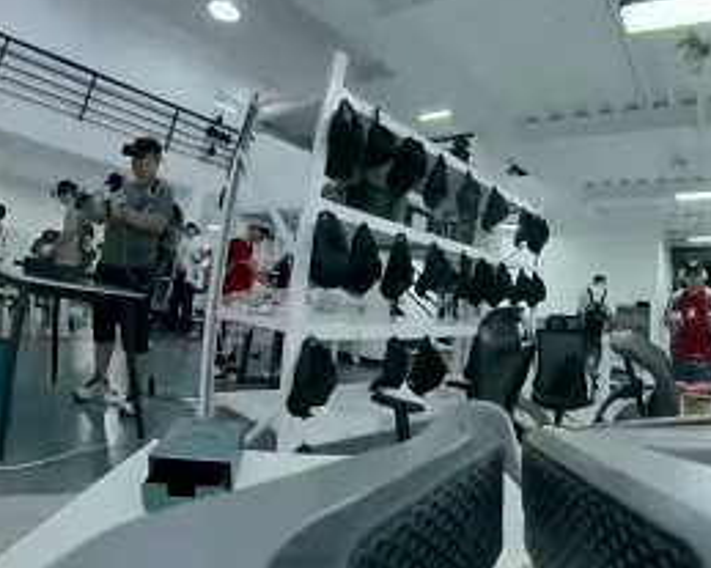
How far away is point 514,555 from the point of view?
0.567 metres

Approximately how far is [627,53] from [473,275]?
74.01 inches

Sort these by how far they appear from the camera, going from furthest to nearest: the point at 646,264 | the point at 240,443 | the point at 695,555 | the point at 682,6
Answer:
the point at 646,264, the point at 682,6, the point at 240,443, the point at 695,555

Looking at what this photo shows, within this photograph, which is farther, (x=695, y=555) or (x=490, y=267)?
(x=490, y=267)

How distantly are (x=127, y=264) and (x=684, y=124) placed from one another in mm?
4095

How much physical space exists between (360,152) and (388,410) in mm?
1076

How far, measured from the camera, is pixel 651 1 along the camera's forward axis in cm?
122.5

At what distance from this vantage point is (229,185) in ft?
6.062

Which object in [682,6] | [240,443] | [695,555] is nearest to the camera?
[695,555]

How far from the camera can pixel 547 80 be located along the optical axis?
2688mm

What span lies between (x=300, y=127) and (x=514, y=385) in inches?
59.05

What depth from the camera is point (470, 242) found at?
2.371 meters

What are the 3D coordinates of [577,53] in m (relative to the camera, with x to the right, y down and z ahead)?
(1.411, -1.572, 2.241)

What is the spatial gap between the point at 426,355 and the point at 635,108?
277.0 centimetres

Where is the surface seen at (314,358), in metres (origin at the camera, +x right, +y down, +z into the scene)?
(-0.137, 0.241, 1.421)

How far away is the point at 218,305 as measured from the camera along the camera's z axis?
181.8 cm

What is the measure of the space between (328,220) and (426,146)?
614 millimetres

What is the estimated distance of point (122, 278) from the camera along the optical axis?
258.5 centimetres

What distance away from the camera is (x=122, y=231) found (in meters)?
2.548

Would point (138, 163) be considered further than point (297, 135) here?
Yes

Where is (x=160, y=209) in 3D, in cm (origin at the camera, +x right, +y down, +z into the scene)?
(-119.7, -41.7, 258.6)

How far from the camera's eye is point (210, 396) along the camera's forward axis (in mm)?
1810
